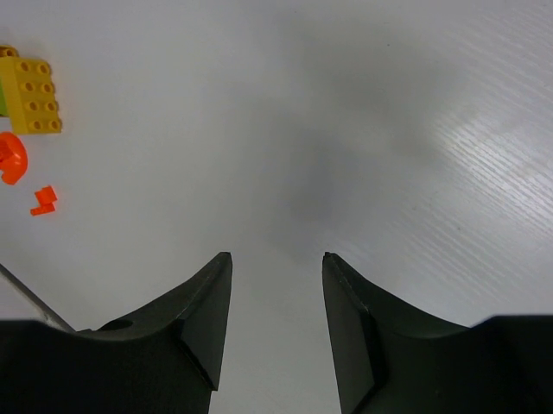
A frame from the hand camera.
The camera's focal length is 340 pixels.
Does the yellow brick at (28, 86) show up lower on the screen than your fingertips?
no

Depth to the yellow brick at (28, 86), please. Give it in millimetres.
290 millimeters

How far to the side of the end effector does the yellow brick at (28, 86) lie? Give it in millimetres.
left 215 millimeters

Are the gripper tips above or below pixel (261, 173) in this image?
below

